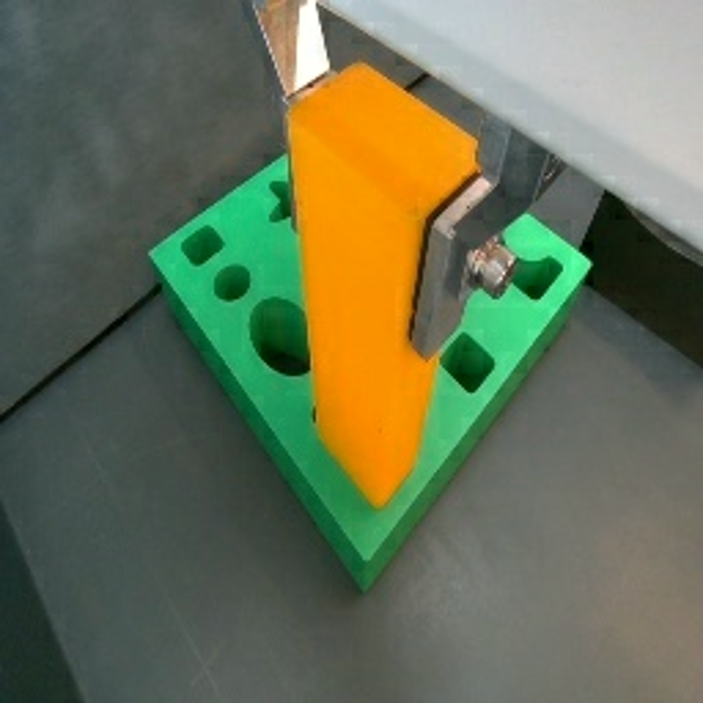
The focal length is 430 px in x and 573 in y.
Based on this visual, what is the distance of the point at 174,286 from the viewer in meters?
0.30

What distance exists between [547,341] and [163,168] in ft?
1.07

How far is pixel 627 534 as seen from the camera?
0.880 ft

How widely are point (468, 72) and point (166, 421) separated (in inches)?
11.39

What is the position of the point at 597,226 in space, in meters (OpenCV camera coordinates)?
(0.200, -0.076, 0.336)

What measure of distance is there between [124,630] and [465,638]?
19.6cm

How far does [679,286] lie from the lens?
1.024ft

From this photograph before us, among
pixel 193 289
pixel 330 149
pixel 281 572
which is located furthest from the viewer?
pixel 193 289

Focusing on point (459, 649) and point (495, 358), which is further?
point (495, 358)

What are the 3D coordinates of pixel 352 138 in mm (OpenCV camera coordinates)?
(3, -46, 122)

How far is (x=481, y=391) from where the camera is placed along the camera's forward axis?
0.26 meters

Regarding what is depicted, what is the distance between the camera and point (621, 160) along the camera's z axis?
0.202ft

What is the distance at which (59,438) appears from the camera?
0.30m

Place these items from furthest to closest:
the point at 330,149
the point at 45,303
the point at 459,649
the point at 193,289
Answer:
1. the point at 45,303
2. the point at 193,289
3. the point at 459,649
4. the point at 330,149

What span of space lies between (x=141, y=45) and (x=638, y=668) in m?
0.47

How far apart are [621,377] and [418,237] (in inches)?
11.18

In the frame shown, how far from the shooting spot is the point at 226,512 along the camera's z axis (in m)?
0.28

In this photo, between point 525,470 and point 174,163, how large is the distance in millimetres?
333

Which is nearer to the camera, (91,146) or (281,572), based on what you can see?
(281,572)

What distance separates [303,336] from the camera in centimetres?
30.9

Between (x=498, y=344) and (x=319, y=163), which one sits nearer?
(x=319, y=163)

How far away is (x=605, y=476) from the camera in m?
0.29

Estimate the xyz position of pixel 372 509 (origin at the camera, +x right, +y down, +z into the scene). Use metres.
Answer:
(0.015, 0.062, 0.228)
